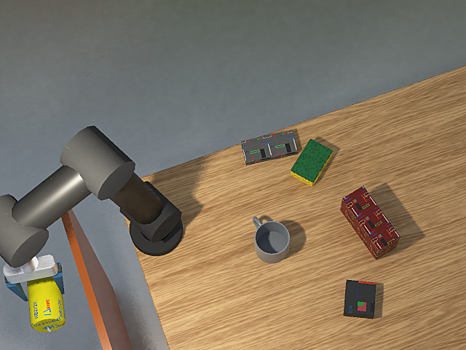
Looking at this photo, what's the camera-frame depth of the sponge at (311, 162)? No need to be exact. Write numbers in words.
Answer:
two hundred seventy-five centimetres
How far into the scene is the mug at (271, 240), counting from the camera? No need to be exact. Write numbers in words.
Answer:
two hundred seventy-one centimetres
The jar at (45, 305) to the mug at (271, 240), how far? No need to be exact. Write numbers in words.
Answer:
sixty-two centimetres
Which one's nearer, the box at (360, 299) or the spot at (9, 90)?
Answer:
the box at (360, 299)
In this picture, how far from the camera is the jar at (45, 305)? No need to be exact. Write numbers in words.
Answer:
two hundred thirty-nine centimetres
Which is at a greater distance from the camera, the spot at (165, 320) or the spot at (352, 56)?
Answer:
the spot at (352, 56)
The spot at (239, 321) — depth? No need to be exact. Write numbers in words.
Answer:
two hundred sixty-four centimetres
